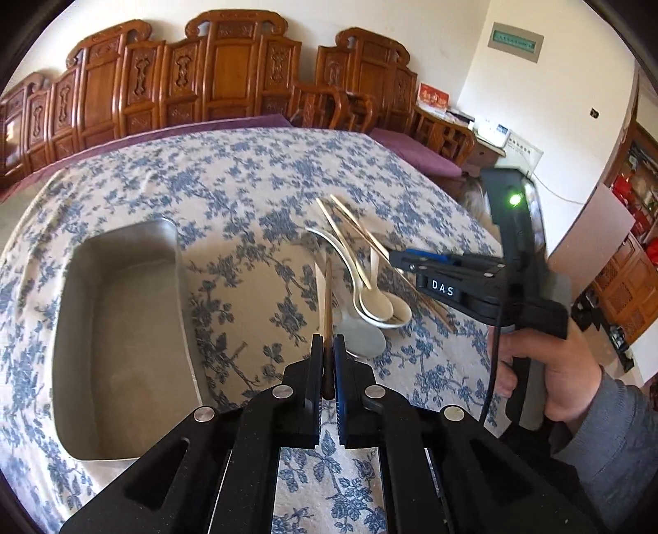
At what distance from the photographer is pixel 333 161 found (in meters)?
0.499

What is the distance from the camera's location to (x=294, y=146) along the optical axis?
0.525 m

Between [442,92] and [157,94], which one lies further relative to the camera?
[442,92]

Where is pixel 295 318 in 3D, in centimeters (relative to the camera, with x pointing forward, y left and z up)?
(22.9, 3.0, -3.6)

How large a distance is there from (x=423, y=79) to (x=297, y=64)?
2.949 ft

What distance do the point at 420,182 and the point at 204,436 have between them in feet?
1.976

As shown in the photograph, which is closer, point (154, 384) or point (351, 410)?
point (351, 410)

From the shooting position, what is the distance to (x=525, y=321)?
4.88 inches

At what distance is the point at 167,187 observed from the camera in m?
0.330

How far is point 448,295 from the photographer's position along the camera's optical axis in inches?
6.38

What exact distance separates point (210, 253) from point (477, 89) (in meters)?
2.174

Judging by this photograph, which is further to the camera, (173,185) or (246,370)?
(173,185)

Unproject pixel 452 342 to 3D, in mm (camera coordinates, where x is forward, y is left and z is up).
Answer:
(246, -135, -68)

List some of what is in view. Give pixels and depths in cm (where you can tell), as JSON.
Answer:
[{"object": "dark brown chopstick", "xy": [328, 296]}, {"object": "empty metal tray", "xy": [123, 304], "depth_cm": 18.8}]

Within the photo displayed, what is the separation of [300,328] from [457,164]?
1386 millimetres

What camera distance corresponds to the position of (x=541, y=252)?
114mm

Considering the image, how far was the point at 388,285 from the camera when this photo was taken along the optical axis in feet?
0.926

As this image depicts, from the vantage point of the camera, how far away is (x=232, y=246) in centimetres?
27.3
